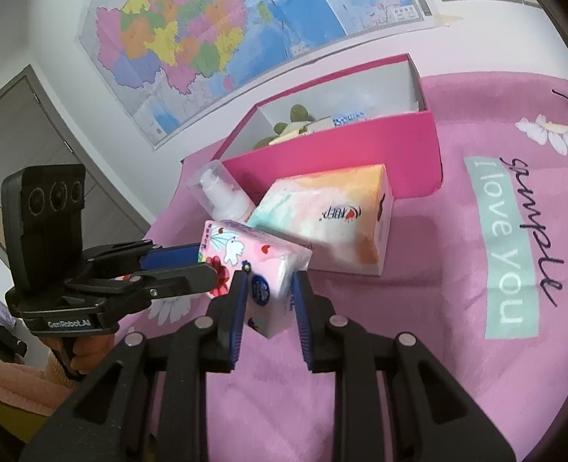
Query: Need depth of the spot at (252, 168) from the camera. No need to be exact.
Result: 27 centimetres
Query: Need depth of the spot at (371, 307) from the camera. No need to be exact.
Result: 16 centimetres
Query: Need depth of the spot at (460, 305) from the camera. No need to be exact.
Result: 12 centimetres
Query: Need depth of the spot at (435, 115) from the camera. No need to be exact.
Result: 25 centimetres
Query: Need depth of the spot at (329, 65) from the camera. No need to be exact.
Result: 32 centimetres
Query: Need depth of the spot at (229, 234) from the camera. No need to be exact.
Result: 14 centimetres
